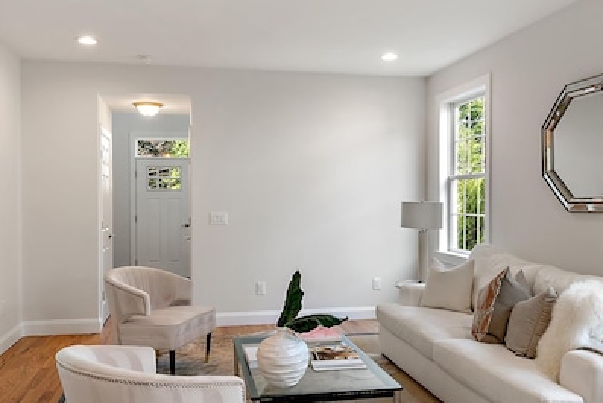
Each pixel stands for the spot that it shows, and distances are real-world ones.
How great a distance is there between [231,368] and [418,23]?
2.93 metres

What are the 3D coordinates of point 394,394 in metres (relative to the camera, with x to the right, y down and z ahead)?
(0.45, 0.95, 2.63)

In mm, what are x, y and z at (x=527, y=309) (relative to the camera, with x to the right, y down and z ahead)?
(1253, 600, 3009)

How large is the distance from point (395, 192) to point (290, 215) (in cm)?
117

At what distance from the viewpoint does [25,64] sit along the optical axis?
4.96 m

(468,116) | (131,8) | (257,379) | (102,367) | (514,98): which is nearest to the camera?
(102,367)

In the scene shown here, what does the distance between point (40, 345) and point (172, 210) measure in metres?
3.47

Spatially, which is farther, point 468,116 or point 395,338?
point 468,116

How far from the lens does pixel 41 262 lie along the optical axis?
4.97 metres

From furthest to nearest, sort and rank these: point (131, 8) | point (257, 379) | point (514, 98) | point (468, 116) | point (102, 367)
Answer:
point (468, 116) > point (514, 98) > point (131, 8) > point (257, 379) > point (102, 367)

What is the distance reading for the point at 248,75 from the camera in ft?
18.0

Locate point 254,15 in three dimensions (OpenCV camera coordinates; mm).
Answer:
(-338, -1315, 3873)

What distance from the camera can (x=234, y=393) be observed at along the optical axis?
6.00 ft

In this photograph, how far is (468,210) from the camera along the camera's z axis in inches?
208

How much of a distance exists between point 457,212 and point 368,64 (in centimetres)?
171

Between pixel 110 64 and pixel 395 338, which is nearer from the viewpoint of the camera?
pixel 395 338

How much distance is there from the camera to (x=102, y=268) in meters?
5.25

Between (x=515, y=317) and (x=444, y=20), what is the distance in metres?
2.21

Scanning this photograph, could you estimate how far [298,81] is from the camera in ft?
18.4

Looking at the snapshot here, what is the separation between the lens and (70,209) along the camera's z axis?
504 cm

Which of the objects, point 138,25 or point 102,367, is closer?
point 102,367

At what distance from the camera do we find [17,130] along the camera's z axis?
15.9 feet

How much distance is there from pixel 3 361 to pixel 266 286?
2.44 meters
